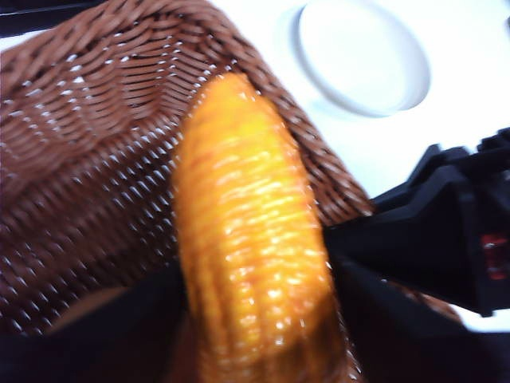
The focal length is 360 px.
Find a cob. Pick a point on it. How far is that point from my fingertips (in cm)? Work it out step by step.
Where the fingertips would meet: at (260, 265), depth: about 13.3 cm
Cob: at (252, 251), depth: about 10.8 cm
Ahead = object depth - fingertip depth = 10.8 - 13.3 = -2.5 cm
Right of the fingertips: about -0.3 cm
Down from the fingertips: about -0.9 cm
Straight-line distance = sqrt(ahead^2 + right^2 + down^2) = sqrt((-2.5)^2 + (-0.3)^2 + (-0.9)^2) = 2.7 cm
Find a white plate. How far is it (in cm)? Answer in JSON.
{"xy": [363, 59], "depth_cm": 50.2}
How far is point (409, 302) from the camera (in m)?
0.096
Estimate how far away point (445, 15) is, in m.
0.628
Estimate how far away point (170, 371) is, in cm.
10.8
